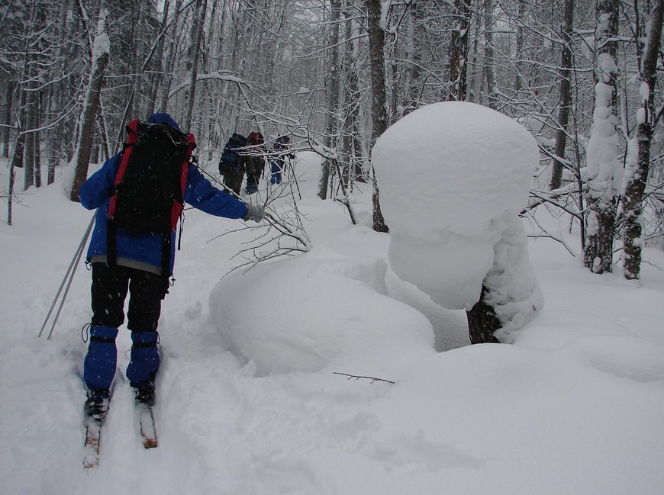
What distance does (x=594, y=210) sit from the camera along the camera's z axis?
534 cm

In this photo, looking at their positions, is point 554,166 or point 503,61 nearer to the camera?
point 503,61

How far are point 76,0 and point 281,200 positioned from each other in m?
7.27

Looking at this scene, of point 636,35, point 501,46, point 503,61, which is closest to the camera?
point 636,35

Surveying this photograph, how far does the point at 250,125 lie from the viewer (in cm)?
2047

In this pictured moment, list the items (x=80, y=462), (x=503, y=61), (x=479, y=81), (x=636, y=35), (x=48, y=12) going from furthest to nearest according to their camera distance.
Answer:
(x=479, y=81) → (x=48, y=12) → (x=503, y=61) → (x=636, y=35) → (x=80, y=462)

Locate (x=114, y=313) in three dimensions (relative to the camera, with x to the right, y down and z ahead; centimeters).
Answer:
(-144, 43, 258)

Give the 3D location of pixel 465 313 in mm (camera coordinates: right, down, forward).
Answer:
(1330, 663, 3902)

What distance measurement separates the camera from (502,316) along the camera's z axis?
305 centimetres

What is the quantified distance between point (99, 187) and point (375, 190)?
539 cm

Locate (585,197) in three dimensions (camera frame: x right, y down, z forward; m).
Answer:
(3.58, -0.71, 5.51)

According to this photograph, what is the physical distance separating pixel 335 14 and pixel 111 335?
38.6 ft

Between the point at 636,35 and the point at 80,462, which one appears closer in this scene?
the point at 80,462

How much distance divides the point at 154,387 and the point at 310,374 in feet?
3.79

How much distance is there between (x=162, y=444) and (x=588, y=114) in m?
11.6

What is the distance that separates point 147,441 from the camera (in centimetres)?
215

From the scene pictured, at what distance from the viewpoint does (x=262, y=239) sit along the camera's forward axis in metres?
7.78

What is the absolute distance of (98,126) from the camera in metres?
10.5

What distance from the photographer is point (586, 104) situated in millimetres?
15711

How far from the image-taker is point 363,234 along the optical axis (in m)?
7.07

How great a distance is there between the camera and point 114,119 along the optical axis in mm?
19391

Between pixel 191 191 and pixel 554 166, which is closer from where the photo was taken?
pixel 191 191

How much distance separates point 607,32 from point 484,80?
16.6 metres
